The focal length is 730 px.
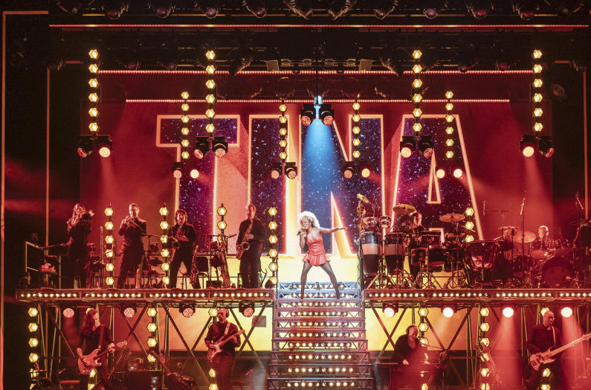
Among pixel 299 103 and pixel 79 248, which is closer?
pixel 79 248

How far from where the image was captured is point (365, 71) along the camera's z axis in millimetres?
13851

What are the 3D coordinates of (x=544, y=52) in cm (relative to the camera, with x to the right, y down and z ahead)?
(431, -246, 1250)

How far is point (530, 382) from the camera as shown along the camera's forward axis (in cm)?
1143

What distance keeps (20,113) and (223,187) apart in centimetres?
401

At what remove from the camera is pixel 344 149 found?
14877 mm

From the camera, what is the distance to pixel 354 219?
1457 cm

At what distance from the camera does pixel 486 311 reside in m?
12.1

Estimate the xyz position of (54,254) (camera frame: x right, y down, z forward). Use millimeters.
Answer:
(-4230, 1053, 12920)

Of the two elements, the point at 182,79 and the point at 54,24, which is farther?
the point at 182,79

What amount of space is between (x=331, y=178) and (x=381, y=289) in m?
3.58

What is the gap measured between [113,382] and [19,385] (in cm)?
199

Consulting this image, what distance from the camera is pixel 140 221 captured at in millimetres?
12818

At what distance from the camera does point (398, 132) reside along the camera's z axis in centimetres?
1484

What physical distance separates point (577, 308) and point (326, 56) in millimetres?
6185

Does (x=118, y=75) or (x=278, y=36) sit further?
(x=118, y=75)

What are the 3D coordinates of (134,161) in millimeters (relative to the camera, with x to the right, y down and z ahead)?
(-3241, -667, 14834)

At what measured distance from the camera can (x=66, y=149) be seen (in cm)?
1438

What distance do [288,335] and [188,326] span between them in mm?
3148

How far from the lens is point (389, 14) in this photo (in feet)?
39.5

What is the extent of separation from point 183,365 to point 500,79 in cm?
837
